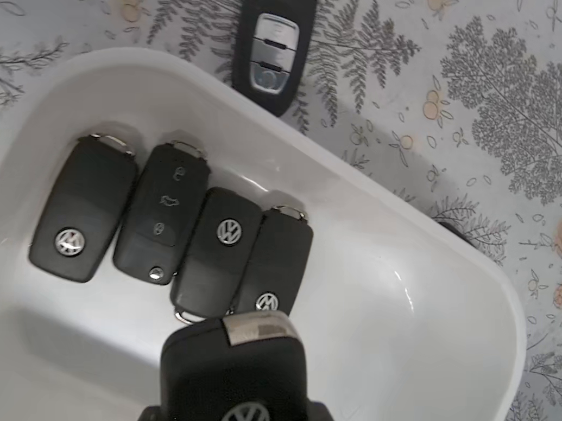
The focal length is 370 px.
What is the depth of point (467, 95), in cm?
23.1
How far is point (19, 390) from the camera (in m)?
0.171
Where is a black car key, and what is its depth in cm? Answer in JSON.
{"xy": [94, 184], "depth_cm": 17.1}
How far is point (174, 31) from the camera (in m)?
0.192
